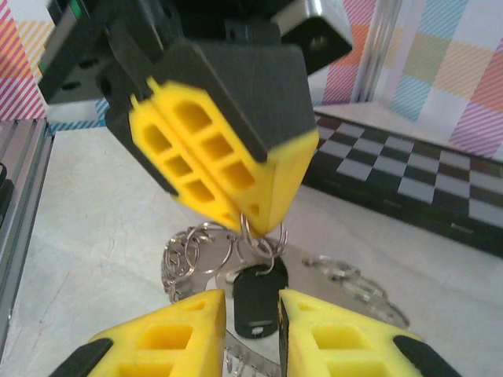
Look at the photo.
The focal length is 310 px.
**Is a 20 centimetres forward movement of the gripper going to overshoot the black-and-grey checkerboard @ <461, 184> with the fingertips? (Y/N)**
N

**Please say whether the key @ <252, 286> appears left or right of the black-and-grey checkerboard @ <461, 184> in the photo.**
left

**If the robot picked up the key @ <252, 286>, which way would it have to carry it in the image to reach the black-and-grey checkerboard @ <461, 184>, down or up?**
up

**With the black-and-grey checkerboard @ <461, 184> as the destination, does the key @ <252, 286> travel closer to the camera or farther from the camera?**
farther

